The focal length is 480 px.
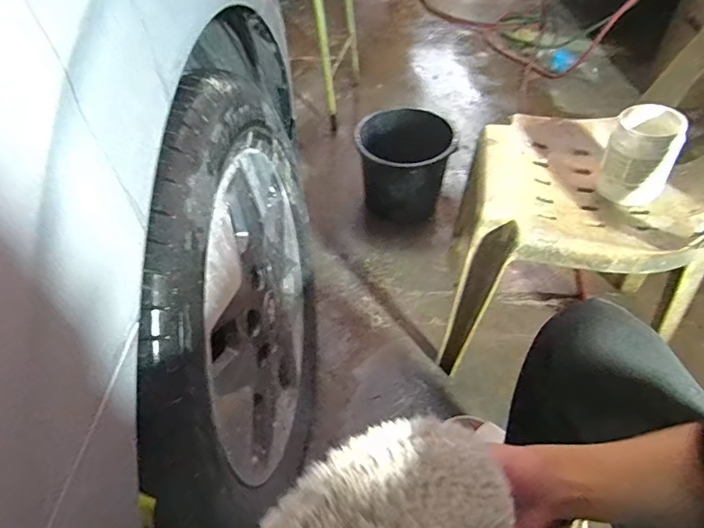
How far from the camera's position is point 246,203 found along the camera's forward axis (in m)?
0.679

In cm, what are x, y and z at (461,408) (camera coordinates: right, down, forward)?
(22.9, 30.4, 103.0)

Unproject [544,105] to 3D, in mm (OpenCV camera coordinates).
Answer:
(712, -589, 1841)

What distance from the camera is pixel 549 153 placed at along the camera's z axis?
0.949m

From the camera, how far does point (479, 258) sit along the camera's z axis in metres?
0.859

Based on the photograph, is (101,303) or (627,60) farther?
(627,60)

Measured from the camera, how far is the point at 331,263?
1.298 meters

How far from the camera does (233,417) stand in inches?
22.86

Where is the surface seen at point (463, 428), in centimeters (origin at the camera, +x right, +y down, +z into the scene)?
(6.6, 9.8, 29.2)

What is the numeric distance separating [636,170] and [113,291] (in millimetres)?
813

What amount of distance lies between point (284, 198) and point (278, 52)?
0.815 ft

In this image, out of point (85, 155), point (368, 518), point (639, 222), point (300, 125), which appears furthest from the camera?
point (300, 125)

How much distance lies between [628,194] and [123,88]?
0.810m

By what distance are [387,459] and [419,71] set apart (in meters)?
2.052

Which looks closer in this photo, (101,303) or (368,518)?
(368,518)

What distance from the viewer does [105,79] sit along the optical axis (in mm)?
292

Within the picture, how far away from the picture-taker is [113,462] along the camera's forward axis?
297 millimetres

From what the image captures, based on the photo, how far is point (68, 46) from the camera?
25.9 centimetres

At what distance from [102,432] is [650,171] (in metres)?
0.852

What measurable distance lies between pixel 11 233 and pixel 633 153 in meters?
0.849

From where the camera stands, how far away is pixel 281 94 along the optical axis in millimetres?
898

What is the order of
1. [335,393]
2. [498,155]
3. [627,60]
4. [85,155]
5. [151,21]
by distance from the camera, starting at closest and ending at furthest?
[85,155] → [151,21] → [498,155] → [335,393] → [627,60]

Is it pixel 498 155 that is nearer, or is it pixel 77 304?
pixel 77 304
